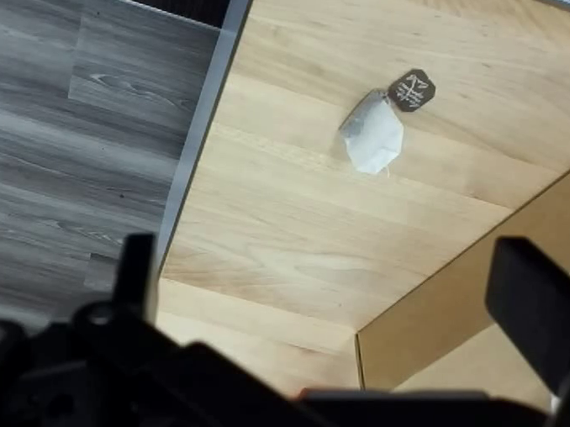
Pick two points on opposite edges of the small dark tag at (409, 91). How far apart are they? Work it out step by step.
True span ≈ 2.9 cm
Edges: (394, 104), (428, 78)
Apparent span = sqrt((428 - 394)^2 + (104 - 78)^2) = 43 px
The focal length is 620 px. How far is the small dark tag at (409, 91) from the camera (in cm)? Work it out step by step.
Depth = focal length * true span / apparent span = 620 * 2.9 / 43 = 41.8 cm
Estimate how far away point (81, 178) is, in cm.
156.1
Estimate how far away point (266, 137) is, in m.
0.470
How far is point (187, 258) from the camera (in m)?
0.546
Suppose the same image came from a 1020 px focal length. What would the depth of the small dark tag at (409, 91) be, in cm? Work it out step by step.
Depth = focal length * true span / apparent span = 1020 * 2.9 / 43 = 68.8 cm
